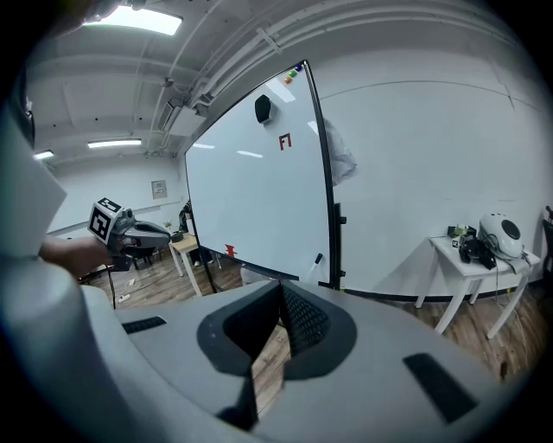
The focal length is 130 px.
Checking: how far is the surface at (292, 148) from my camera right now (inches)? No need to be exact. 17 inches
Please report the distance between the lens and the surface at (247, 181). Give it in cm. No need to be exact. 60 centimetres
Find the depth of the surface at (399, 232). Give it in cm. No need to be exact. 86 centimetres
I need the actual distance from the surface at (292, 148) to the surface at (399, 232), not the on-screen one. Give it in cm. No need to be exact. 112 centimetres
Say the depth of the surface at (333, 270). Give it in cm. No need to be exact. 45 centimetres
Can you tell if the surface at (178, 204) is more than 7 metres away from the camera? no
